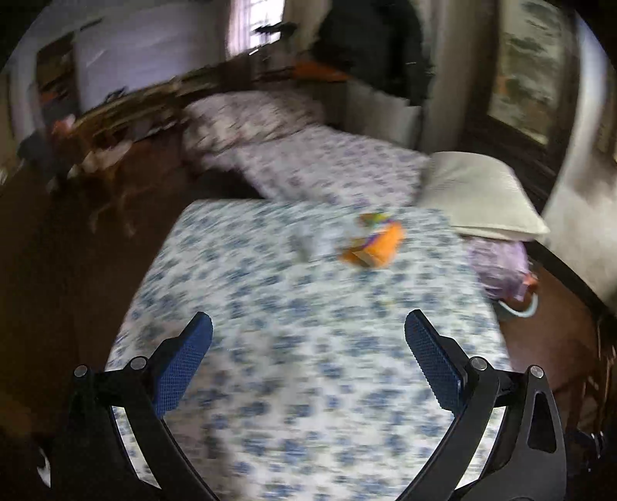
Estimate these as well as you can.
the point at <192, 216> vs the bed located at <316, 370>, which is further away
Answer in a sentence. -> Comparing how far the point at <192, 216> and the bed located at <316, 370> are from the camera, the farther is the point at <192, 216>.
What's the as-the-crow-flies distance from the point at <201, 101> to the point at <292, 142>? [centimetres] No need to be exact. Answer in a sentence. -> The segment joining the point at <201, 101> and the point at <292, 142> has a length of 62 cm.
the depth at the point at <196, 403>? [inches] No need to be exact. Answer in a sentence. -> The point at <196, 403> sits 7 in from the camera.
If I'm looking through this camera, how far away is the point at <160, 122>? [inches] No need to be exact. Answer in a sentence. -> The z-distance from the camera to the point at <160, 122> is 79 in.
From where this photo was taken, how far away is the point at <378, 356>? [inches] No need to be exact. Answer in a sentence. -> The point at <378, 356> has a depth from the camera of 9 in.
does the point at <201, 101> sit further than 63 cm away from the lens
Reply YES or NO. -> YES
